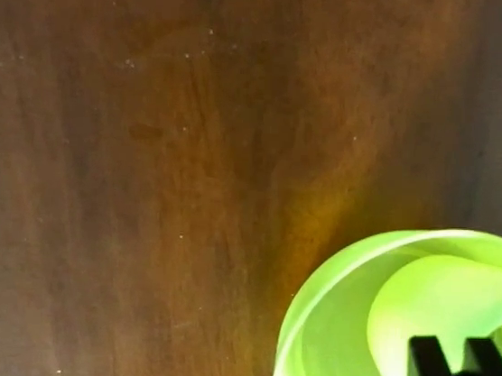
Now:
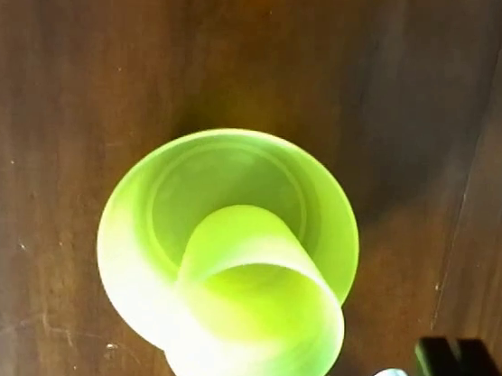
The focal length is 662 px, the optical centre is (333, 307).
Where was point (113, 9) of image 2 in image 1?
[167, 168]
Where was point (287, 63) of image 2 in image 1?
[378, 193]
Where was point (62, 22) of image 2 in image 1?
[107, 195]
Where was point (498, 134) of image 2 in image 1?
out of view
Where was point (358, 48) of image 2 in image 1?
[459, 161]
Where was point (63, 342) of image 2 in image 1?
out of view
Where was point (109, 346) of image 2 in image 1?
out of view
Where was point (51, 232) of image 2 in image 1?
out of view
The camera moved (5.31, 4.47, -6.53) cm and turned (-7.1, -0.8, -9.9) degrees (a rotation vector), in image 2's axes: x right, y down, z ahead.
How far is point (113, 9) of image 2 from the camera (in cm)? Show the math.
In image 1: (167, 168)
Lens distortion: small
Corrected for the turn = (167, 168) rotated by (7.1, 0.8, 9.9) degrees = (205, 54)
Parallax in x = 205 − 113 = 92 px
Pixels from centre = 205 − 333 = -128 px
Depth = (focal length × move right − pixels from centre × move ahead) / parallax = (662 × 5.31 − (-128) × (-6.53)) / 92 = (3515.22 − 835.84) / 92 = 2679.38 / 92 = 29.1 cm
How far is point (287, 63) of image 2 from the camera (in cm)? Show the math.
In image 1: (378, 193)
Lens distortion: small
Corrected for the turn = (378, 193) rotated by (7.1, 0.8, 9.9) degrees = (415, 117)
Parallax in x = 415 − 287 = 128 px
Pixels from centre = 415 − 333 = 82 px
Depth = (focal length × move right − pixels from centre × move ahead) / parallax = (662 × 5.31 − 82 × (-6.53)) / 128 = (3515.22 − (-535.46)) / 128 = 4050.68 / 128 = 31.6 cm
